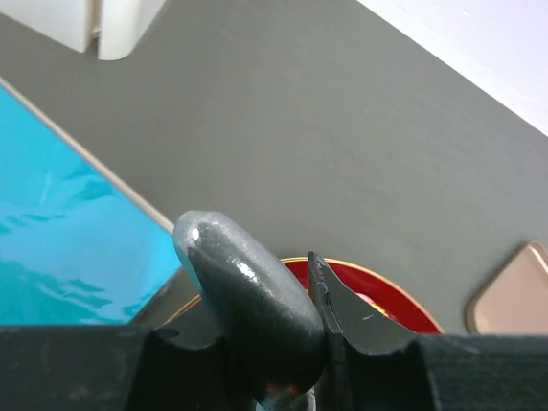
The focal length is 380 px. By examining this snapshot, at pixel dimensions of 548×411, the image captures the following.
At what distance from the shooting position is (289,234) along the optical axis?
305mm

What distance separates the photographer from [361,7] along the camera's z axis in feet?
1.553

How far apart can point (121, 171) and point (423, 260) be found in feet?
0.930

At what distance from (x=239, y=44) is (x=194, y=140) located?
12.1cm

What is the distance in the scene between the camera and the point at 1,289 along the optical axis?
0.196m

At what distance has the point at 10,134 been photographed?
232 millimetres

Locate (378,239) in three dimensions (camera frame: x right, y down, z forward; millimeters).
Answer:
(98, 31, 346)

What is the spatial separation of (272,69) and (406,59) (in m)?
0.213

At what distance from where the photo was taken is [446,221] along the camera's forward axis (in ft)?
1.308

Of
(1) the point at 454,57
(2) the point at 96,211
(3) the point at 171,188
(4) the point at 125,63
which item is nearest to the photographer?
(2) the point at 96,211

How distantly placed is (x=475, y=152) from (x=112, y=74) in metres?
0.424

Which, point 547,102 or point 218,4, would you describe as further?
point 547,102

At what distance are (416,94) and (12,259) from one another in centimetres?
44.0

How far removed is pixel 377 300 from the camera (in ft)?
1.008

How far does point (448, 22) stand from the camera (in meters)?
0.474

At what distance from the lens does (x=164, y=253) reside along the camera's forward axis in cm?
24.8

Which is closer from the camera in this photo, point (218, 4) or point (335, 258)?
point (335, 258)

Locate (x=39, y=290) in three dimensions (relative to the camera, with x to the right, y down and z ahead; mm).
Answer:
(-128, 47, 204)

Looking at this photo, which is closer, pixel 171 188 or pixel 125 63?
pixel 171 188

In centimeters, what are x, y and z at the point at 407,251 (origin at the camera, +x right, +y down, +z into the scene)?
(12.9, 4.4, 35.7)

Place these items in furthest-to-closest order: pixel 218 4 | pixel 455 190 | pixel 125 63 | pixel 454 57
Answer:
1. pixel 454 57
2. pixel 455 190
3. pixel 218 4
4. pixel 125 63

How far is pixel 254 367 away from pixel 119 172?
21.9cm

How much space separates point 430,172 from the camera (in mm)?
416
